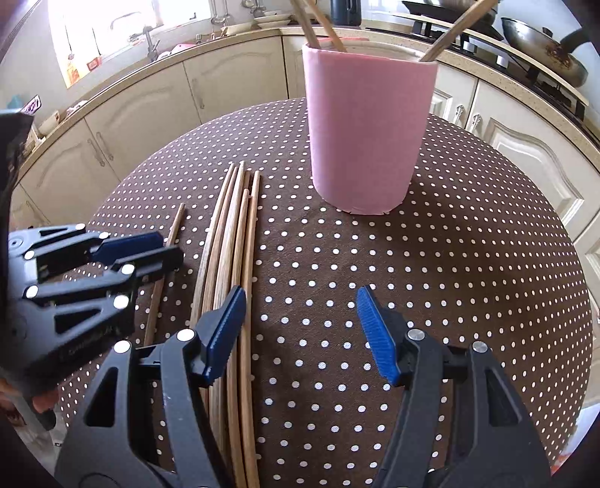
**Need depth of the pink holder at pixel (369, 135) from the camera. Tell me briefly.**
The camera is 116 mm from the pink holder at pixel (369, 135).

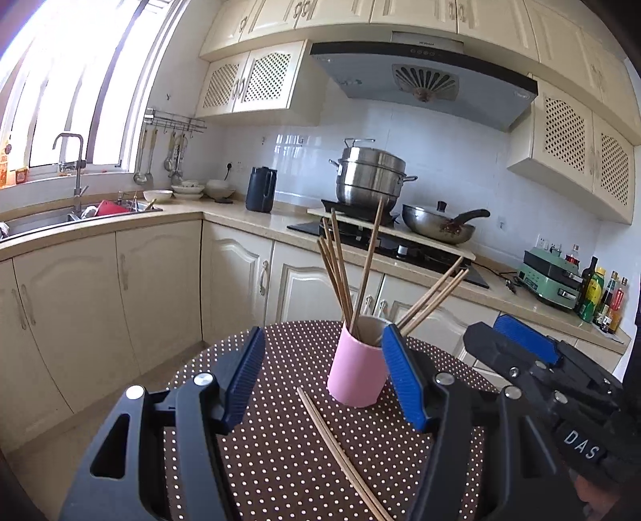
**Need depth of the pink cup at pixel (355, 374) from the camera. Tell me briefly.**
The camera is 285 mm from the pink cup at pixel (355, 374).

